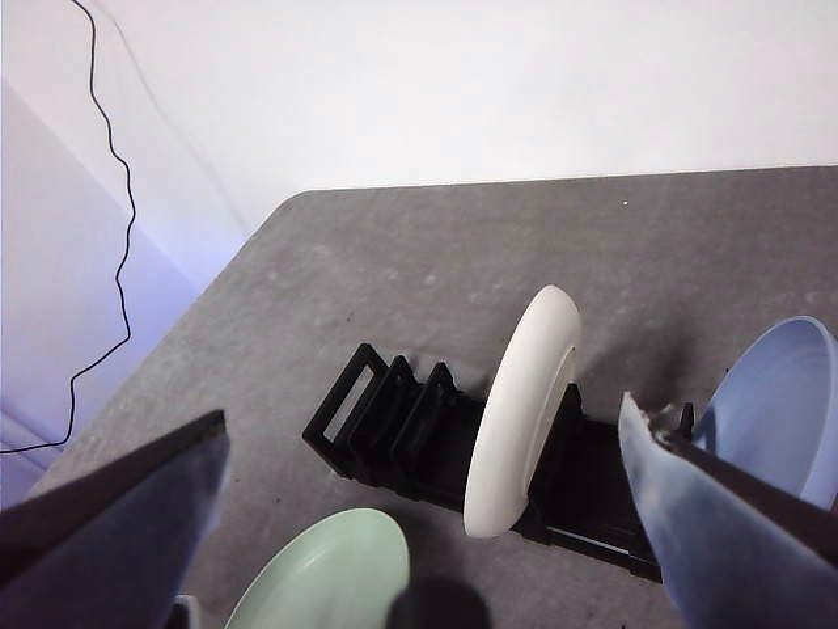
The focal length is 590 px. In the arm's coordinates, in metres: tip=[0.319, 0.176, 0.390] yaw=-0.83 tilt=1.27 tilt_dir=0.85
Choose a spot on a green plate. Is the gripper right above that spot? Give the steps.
Green plate: pixel (327, 577)
Spot straight below the gripper: below the picture
Error right in the picture ≈ 0.005 m
Error up in the picture ≈ -0.056 m, ignoring height (the point only appears above the landing spot because of the viewpoint)
Picture right, in the arm's axes = (cos(yaw), sin(yaw)) = (cos(-0.83), sin(-0.83)) = (0.675, -0.738)
Picture up, in the arm's axes = (-sin(yaw), cos(yaw)) = (0.738, 0.675)
Move = error right · picture right + error up · picture up = 0.005 · (0.675, -0.738) + (-0.056) · (0.738, 0.675) = (-0.038, -0.041) m
New position = tip + move = (0.319, 0.176) + (-0.038, -0.041) = (0.281, 0.135) m
Length of the move = √((-0.038)² + (-0.041)²) = 0.056 m
Lined up (within 0.02 m)? 0.056 ≥ 0.02, so no
